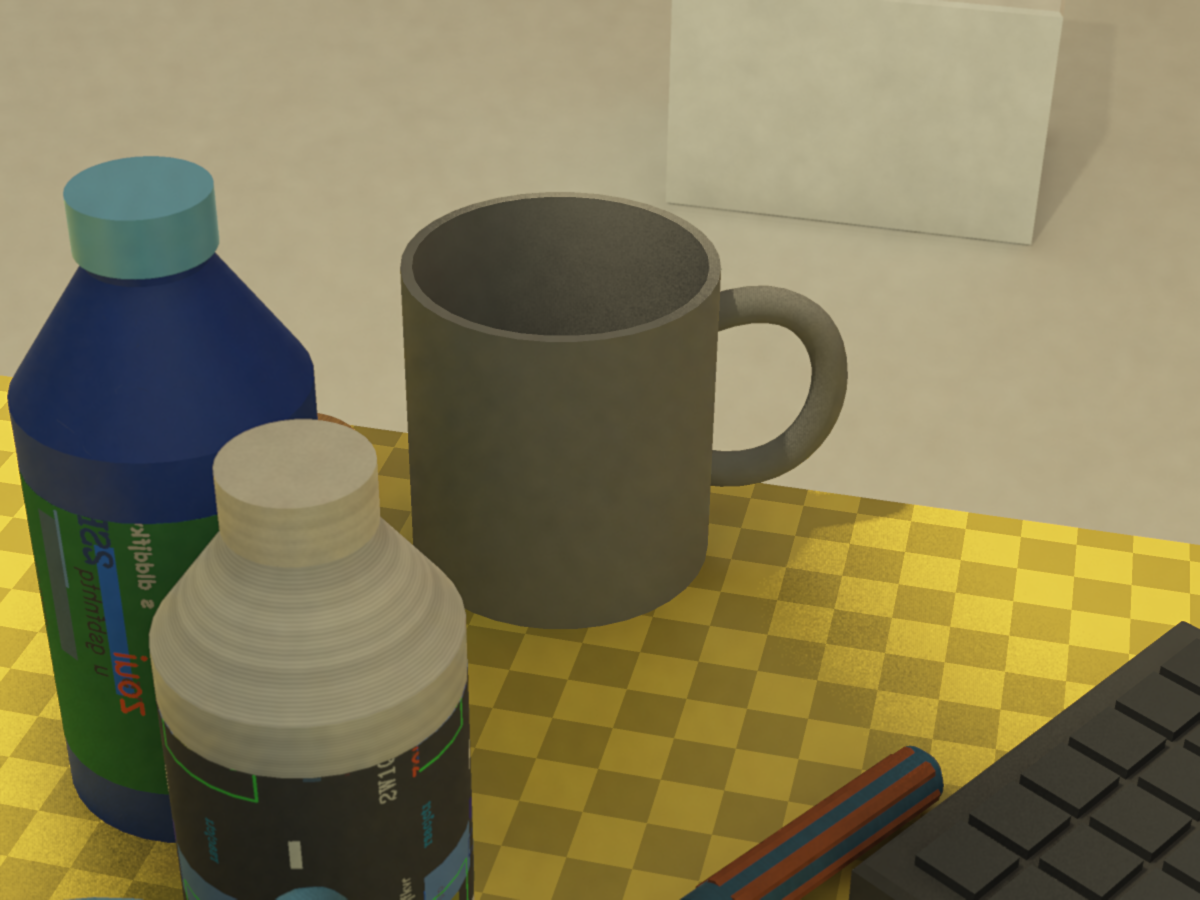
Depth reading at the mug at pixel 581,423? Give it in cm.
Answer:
50.2 cm
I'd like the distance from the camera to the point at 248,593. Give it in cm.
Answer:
37.5 cm
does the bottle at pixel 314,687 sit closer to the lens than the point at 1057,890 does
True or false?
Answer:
True
